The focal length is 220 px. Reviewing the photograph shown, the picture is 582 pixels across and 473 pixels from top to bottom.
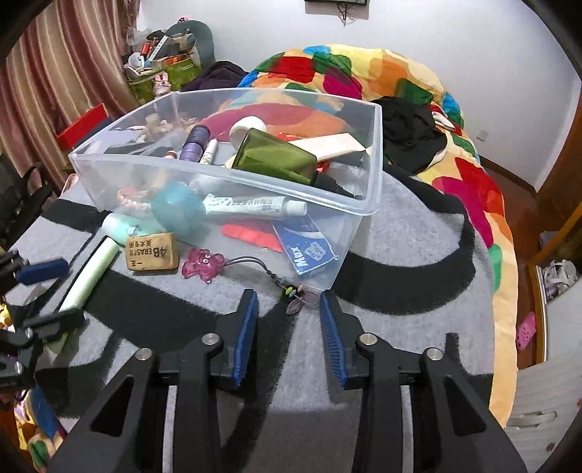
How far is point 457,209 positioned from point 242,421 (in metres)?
0.235

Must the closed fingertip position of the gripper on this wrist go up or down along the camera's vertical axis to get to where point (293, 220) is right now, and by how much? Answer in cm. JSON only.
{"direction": "up", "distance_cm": 4.5}

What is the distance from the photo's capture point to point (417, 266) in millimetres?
142

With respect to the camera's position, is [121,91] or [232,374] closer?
[232,374]

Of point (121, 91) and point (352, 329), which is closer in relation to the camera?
point (352, 329)

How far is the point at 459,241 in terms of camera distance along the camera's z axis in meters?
0.150

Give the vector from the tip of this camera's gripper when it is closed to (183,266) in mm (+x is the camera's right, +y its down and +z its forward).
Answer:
(-69, -20, 10)

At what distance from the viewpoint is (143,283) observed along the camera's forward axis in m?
0.131

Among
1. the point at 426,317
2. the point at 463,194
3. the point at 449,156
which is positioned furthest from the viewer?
the point at 449,156

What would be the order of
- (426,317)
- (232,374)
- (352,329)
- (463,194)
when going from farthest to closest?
(463,194) → (426,317) → (352,329) → (232,374)

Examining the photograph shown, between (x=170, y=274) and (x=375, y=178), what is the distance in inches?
5.32

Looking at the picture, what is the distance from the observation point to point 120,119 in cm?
16.6

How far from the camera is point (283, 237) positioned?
0.353ft

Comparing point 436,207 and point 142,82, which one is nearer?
point 436,207

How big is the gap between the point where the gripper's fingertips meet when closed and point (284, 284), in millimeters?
12

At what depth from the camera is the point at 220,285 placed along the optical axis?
0.437 feet

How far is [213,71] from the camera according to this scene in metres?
0.756

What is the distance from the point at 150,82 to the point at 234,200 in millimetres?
1876

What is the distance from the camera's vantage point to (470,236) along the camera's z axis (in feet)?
0.493

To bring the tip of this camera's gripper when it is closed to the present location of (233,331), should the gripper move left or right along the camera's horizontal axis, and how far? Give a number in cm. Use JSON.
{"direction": "left", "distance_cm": 2.2}

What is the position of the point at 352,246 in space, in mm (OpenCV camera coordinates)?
(48, 3, 157)

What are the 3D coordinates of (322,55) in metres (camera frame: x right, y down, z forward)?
(0.129, -0.656, 0.582)

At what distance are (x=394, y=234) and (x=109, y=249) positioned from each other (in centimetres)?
22.7

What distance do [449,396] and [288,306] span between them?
0.320 ft

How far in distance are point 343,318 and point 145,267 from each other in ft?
0.422

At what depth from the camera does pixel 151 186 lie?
4.48 inches

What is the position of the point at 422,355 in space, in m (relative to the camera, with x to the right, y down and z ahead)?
(0.051, 0.043, 0.065)
